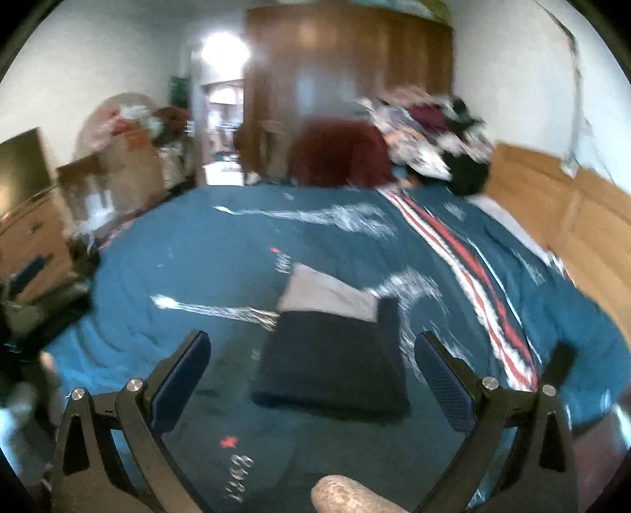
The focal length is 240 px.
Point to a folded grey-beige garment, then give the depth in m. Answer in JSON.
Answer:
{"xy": [327, 294], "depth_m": 0.548}

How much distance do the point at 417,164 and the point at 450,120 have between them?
495 mm

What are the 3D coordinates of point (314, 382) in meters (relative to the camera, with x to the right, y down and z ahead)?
(0.000, 0.193, 0.360)

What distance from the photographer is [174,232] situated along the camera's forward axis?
0.774 m

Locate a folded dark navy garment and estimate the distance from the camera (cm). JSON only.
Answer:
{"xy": [335, 358], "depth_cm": 40.0}

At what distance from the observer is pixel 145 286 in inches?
21.10

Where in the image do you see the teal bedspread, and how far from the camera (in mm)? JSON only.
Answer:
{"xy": [197, 268], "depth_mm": 622}

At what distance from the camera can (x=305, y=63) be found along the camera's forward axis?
1.528 meters

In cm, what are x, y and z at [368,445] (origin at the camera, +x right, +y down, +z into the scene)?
(8.2, 27.4, 28.5)

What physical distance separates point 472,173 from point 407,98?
0.761m

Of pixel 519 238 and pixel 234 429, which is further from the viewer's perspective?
pixel 519 238

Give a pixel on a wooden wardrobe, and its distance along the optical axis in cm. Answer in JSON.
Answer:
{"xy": [347, 79], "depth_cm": 157.1}

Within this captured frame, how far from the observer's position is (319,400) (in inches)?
13.18

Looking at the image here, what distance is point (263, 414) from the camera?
326 millimetres

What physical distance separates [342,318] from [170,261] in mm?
527

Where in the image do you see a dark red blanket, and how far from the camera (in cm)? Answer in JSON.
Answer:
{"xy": [339, 154], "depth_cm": 142.1}

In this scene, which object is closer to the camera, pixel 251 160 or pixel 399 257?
pixel 399 257

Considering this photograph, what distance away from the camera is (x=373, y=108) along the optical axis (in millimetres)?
1497

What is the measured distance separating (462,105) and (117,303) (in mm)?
2231

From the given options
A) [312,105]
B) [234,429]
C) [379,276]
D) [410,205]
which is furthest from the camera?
[312,105]

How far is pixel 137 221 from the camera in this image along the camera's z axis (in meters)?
0.838

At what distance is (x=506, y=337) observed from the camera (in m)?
0.423

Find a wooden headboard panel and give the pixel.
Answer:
(559, 205)
